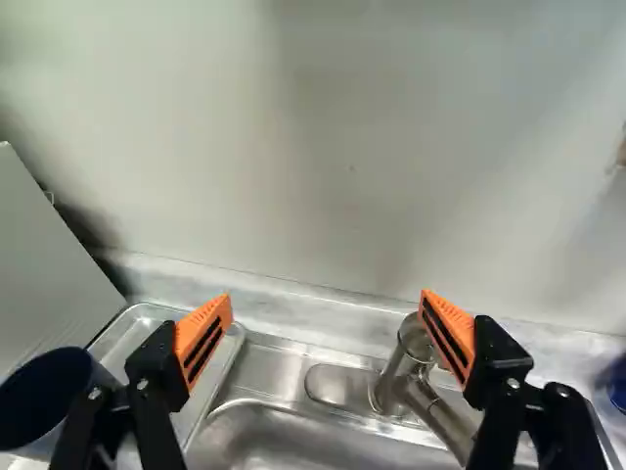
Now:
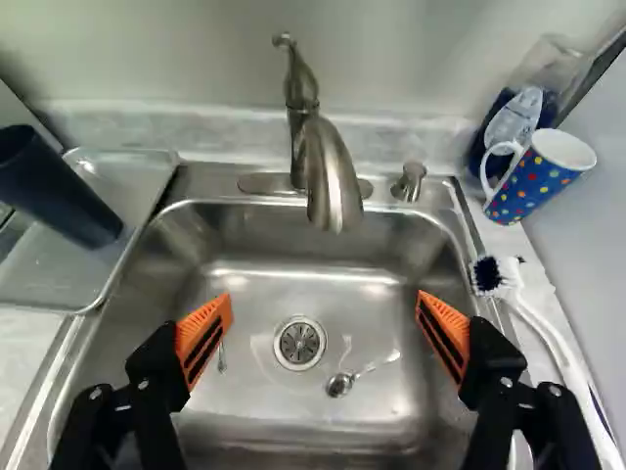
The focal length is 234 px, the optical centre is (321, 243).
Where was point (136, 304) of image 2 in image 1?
out of view
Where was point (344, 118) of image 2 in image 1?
hidden
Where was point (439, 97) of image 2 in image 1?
[573, 313]
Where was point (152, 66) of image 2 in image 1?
[241, 249]
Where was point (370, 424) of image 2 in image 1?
out of view
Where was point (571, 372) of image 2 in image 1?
out of view
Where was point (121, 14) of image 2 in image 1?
[225, 210]
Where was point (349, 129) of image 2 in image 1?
hidden
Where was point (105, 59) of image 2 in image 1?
[196, 237]
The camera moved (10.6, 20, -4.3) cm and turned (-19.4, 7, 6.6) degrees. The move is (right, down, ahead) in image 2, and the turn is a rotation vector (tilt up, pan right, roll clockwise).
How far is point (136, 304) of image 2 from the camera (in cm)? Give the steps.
In image 1: out of view, so can't triangulate
Estimated depth ≈ 37.3 cm
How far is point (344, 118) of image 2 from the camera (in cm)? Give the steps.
In image 1: hidden, so can't triangulate
Estimated depth ≈ 42.7 cm
